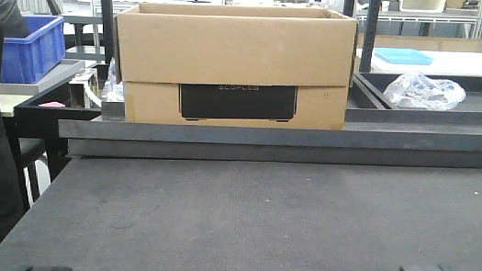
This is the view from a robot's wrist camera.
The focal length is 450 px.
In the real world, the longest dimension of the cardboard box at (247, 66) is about 0.441 m.
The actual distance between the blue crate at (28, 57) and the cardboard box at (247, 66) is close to 0.820 m.
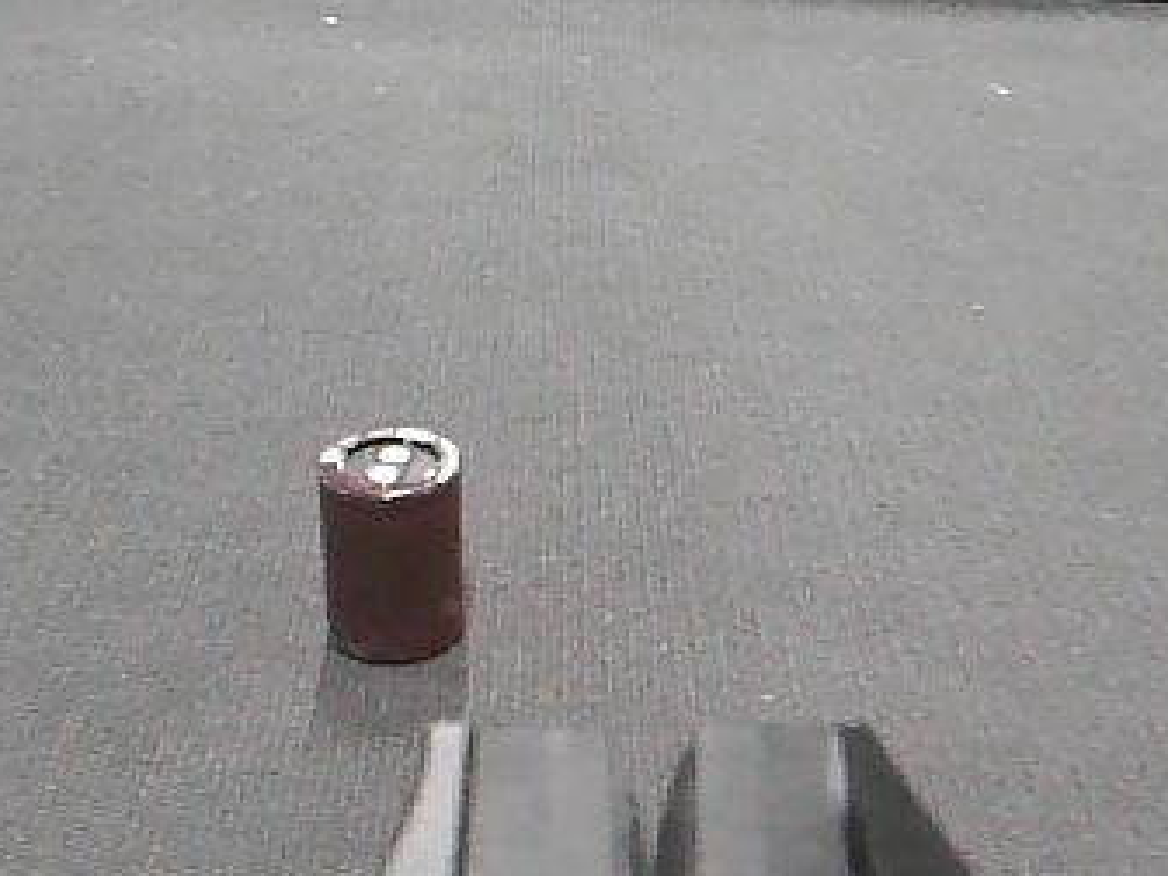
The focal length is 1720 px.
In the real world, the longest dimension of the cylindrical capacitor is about 0.051 m.
